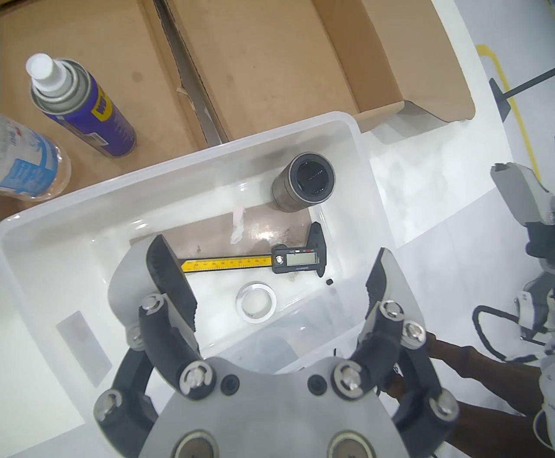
How far does the camera sit from the blue spray can at pixel (83, 111)?
I'd estimate 14.2 cm.
How far does the camera sit from the digital caliper at pixel (277, 261)?
I'd estimate 25.4 cm.
How far does the camera sit from the spot at (387, 211)?
I'd estimate 31.2 cm.
How far does the camera sit from the spot at (85, 400)?
I'd estimate 13.9 cm.
How far does the camera sit from the spot at (306, 66)?
I'd estimate 27.1 cm.
